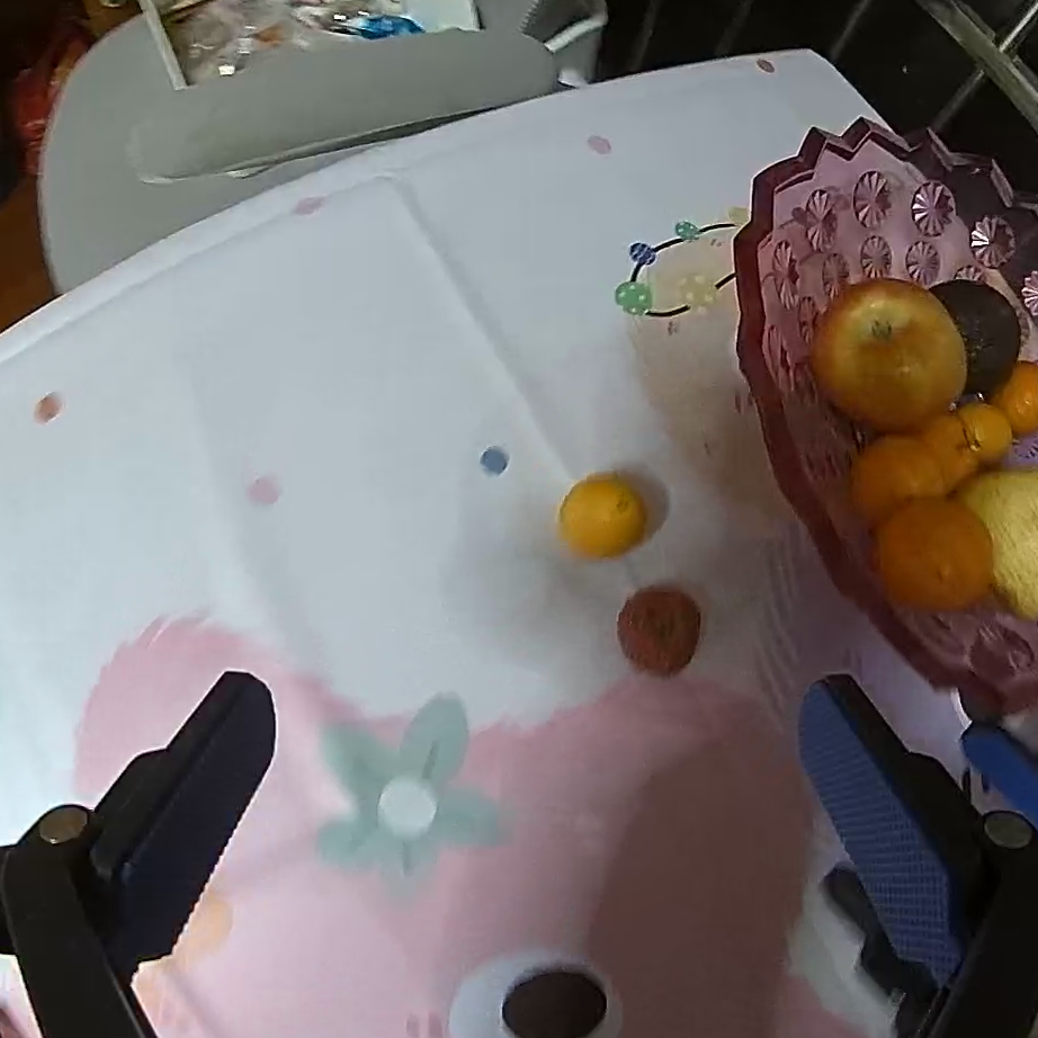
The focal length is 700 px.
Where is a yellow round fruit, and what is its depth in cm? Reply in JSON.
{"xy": [603, 509], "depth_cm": 23.8}
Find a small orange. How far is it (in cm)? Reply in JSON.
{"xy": [1023, 397], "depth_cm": 27.8}
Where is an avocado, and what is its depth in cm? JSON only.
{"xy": [985, 316], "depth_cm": 26.6}
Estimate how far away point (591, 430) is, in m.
0.281
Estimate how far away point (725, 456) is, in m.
0.287
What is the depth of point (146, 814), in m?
0.072
